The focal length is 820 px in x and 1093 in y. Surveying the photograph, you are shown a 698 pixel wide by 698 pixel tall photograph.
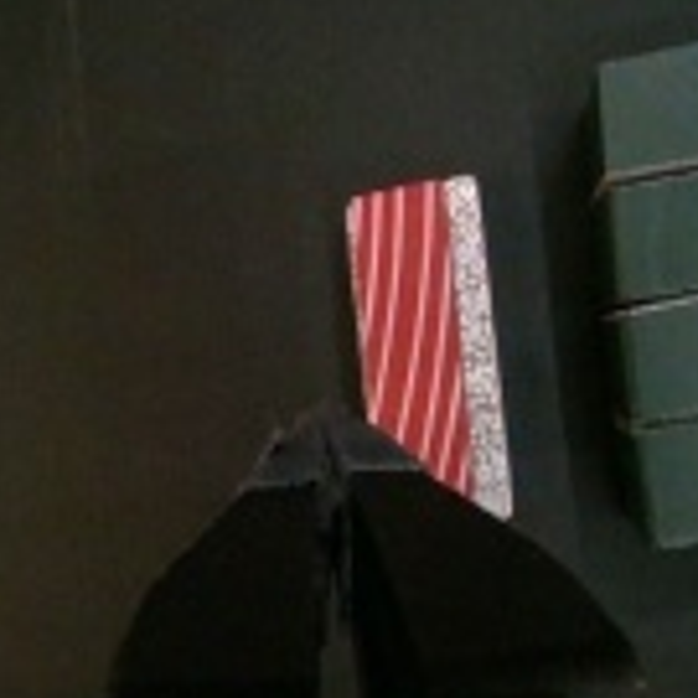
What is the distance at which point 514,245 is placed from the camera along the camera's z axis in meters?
0.236

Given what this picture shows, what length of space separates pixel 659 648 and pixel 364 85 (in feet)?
0.477

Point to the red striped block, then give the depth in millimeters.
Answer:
[436,338], 218 millimeters

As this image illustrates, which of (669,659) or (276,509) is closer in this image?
(276,509)

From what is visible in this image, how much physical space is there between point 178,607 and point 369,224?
0.148m

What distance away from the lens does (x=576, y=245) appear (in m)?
0.233

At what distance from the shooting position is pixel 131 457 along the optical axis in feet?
0.828

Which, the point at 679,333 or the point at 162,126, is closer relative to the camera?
the point at 679,333

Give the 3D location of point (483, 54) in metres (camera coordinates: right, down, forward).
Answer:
(0.039, -0.064, 0.239)

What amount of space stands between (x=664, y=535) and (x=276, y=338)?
11.4cm

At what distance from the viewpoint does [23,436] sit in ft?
0.849

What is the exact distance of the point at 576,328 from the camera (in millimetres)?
232

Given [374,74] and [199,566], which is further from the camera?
[374,74]

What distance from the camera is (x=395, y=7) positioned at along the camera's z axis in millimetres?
244

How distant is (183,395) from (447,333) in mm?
85

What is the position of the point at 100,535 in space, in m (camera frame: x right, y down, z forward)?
(-0.079, 0.044, 0.253)

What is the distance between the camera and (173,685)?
2.86 inches

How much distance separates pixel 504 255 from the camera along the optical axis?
23.6cm
